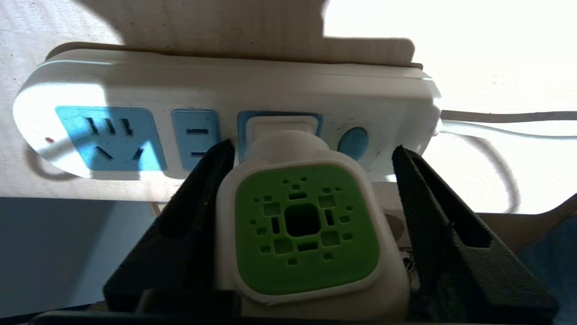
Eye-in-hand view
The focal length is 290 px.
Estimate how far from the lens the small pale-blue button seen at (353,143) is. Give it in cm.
approx. 12.9 centimetres

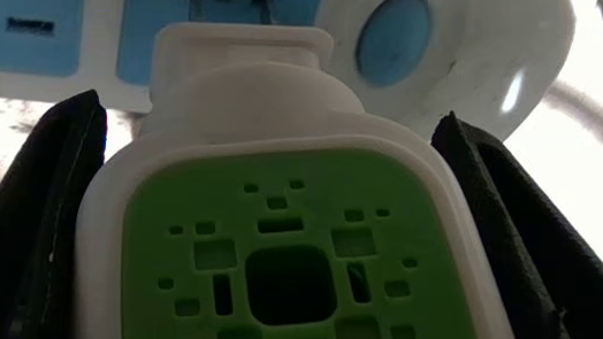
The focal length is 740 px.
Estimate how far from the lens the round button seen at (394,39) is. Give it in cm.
approx. 14.5 centimetres

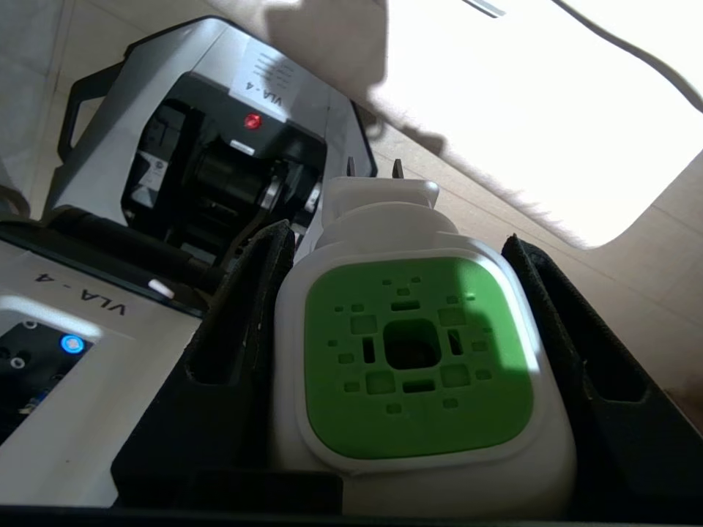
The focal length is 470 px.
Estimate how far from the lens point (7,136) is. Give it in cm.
approx. 111.4 centimetres

